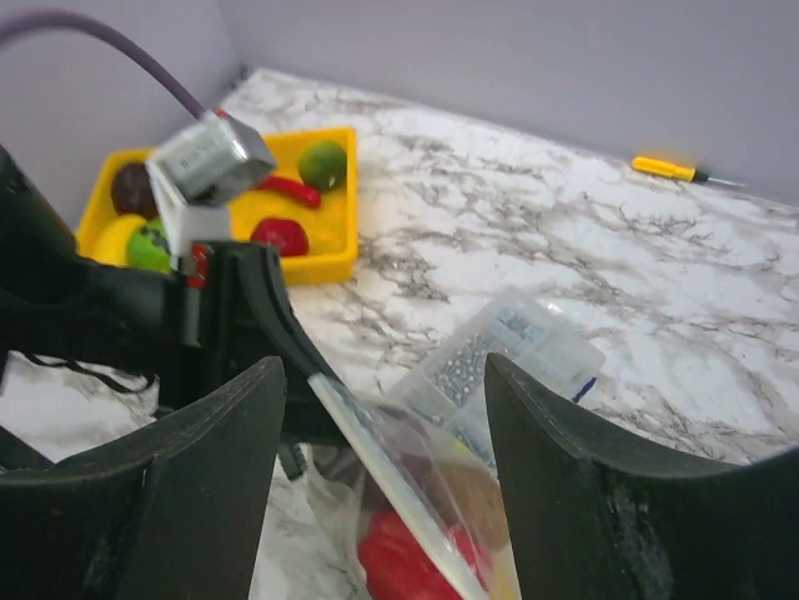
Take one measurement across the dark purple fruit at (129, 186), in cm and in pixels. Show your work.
Physical span ~ 6.8 cm
Endpoints: (124, 167), (137, 214)
Apparent span = sqrt((137 - 124)**2 + (214 - 167)**2) = 49 px
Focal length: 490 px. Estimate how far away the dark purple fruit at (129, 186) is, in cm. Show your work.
Depth = focal length * physical span / apparent span = 490 * 6.8 / 49 = 68.0 cm
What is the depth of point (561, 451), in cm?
8.0
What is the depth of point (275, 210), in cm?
71.1
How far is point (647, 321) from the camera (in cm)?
57.1
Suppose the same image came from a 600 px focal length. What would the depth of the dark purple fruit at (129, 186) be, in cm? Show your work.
Depth = focal length * physical span / apparent span = 600 * 6.8 / 49 = 83.3 cm
